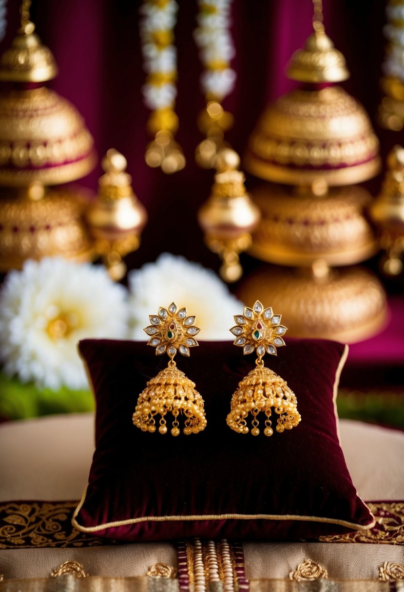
Input: Give your best guess for how wide the maroon velvet cushion is.
Output: 13.9cm
Input: Give your best guess for how wide the blurred gold bell ornament at (228, 215) is.
Output: 4.9cm
Input: What is the real-world size of the blurred gold bell ornament at (228, 215) at its longest?
Output: 10.6cm
Input: What is the longest measurement of the gold jhumka earring at (261, 377)?
Output: 7.7cm
Input: Order the maroon velvet cushion and the blurred gold bell ornament at (228, 215) by distance to the camera: which is closest?
Output: the maroon velvet cushion
